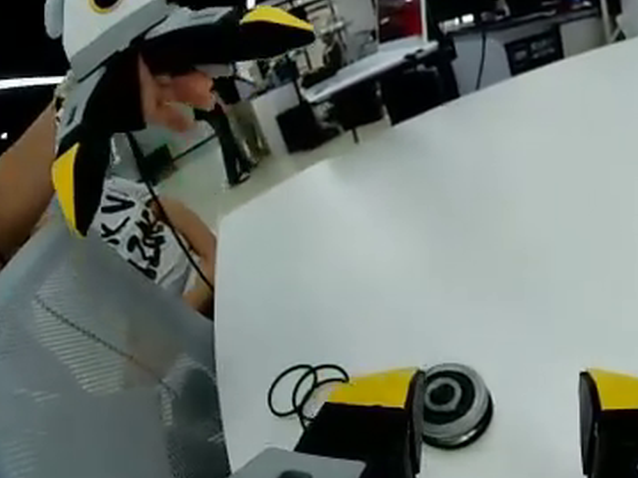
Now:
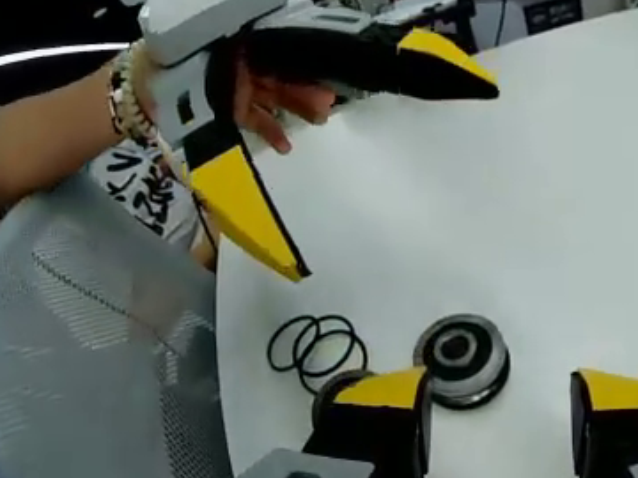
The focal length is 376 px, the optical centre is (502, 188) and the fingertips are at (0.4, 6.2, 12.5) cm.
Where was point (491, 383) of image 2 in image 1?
[476, 424]
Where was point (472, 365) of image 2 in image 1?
[457, 410]
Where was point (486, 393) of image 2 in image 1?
[473, 433]
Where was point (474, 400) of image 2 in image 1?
[461, 440]
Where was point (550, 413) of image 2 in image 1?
[536, 447]
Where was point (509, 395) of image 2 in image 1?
[494, 435]
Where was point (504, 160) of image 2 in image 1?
[486, 204]
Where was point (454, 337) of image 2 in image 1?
[441, 385]
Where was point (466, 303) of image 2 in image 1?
[449, 344]
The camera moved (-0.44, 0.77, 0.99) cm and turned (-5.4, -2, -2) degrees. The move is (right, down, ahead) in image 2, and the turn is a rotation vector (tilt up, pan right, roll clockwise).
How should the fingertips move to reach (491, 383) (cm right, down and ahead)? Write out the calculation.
Match in image 1: (476, 424)
Lens distortion: too large to triangulate
Depth by eye ≈ 14.3 cm
Right of the camera ≈ -0.5 cm
Down from the camera ≈ 8.2 cm
From the fingertips = (right, down, depth) - fingertips = (-0.5, 8.2, 14.3) - (0.4, 6.2, 12.5) = (-0.9, 2.0, 1.8) cm
Is that point where the fingertips would close? no
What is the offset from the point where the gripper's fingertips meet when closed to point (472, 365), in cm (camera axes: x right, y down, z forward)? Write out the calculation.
Match in image 1: (457, 410)
Lens distortion: too large to triangulate
Depth by eye ≈ 14.4 cm
Right of the camera ≈ -1.3 cm
Down from the camera ≈ 7.4 cm
From the fingertips = (right, down, depth) - fingertips = (-1.3, 7.4, 14.4) - (0.4, 6.2, 12.5) = (-1.7, 1.2, 1.9) cm
Is that point where the fingertips would close? no
